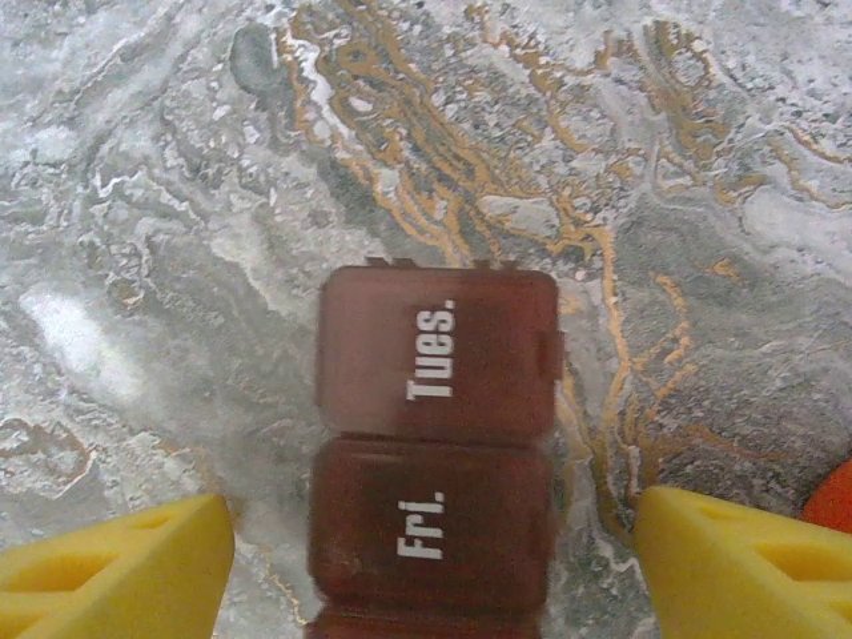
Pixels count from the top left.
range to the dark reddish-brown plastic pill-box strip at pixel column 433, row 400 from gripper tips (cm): 2.3
